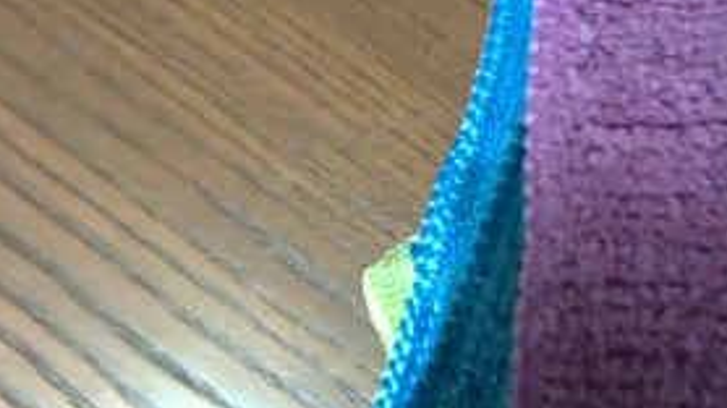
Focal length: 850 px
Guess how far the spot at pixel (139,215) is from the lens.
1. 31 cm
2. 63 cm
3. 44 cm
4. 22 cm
4
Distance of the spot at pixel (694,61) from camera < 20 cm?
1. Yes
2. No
1
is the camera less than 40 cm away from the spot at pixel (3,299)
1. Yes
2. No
1
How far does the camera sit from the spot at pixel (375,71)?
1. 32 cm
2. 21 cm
2
